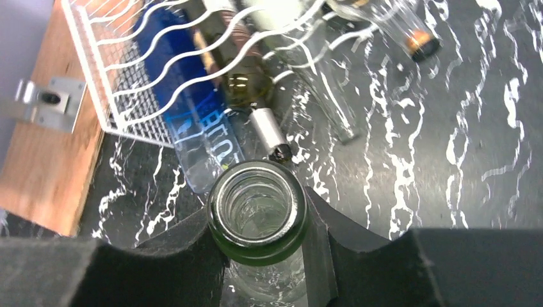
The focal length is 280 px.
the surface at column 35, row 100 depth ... 0.456m.
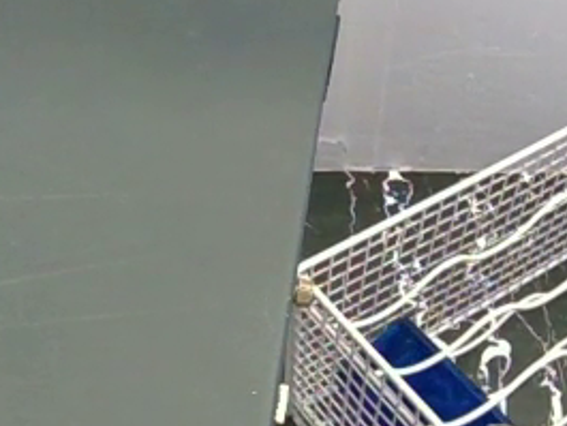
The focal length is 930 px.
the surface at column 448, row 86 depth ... 0.721m.
